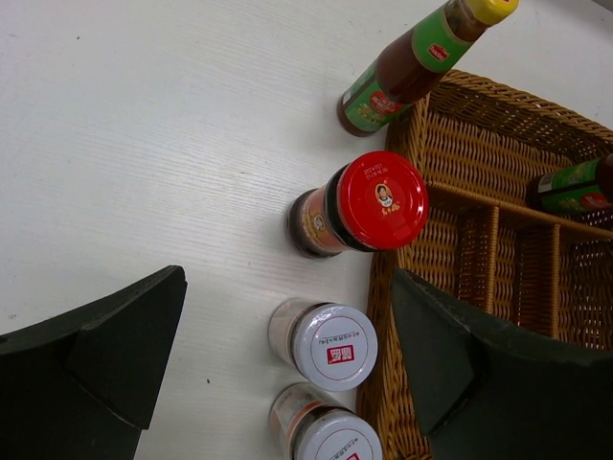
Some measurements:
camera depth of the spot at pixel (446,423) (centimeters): 9.2
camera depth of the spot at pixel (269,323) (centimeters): 34.7
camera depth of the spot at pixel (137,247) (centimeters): 32.1
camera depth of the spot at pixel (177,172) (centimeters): 33.8
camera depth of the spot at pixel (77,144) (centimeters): 31.6
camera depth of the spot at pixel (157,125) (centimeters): 33.8
